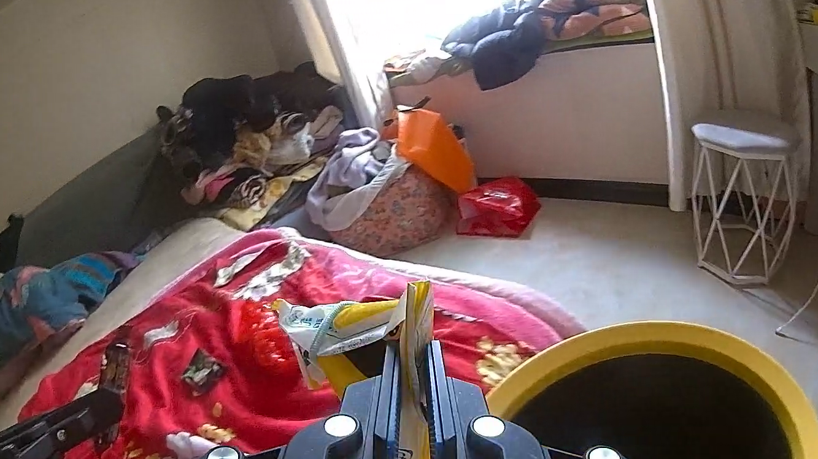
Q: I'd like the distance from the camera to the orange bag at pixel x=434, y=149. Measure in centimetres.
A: 157.3 cm.
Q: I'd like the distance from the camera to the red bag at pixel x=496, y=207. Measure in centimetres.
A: 153.2 cm.
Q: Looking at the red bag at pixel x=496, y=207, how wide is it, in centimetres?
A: 36.7 cm.
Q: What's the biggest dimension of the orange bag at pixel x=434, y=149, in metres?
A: 0.429 m.
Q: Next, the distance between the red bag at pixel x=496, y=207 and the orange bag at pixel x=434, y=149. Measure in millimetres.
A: 363 mm.
